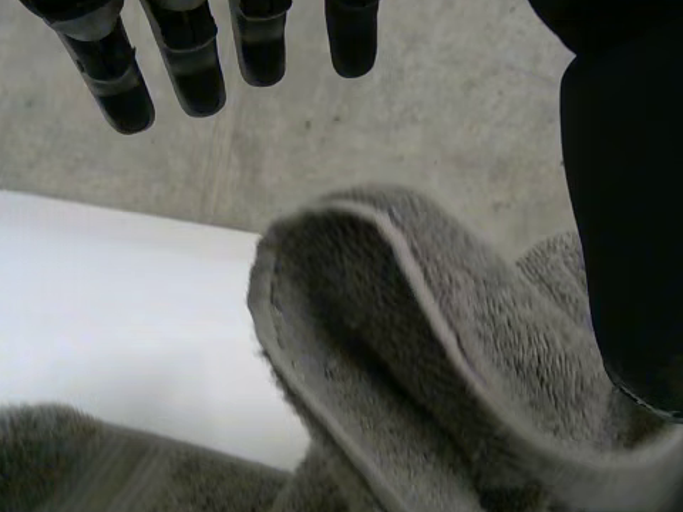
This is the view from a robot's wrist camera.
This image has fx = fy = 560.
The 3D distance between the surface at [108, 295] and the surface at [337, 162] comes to 41 cm.
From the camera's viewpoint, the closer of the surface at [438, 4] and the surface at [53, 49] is the surface at [53, 49].
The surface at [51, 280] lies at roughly 40 cm from the camera.
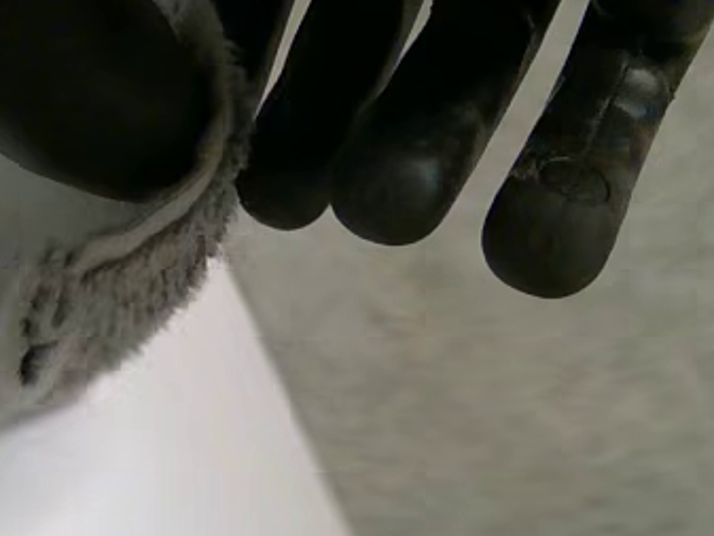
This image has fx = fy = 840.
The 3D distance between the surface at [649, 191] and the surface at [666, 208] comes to 2 cm.
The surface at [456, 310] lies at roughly 69 cm from the camera.
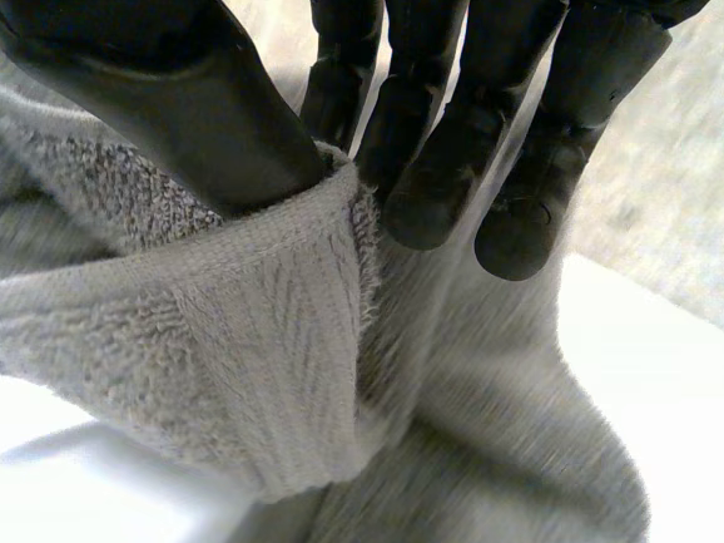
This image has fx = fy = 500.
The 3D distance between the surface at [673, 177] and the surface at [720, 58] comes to 13 cm.
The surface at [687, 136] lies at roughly 57 cm from the camera.
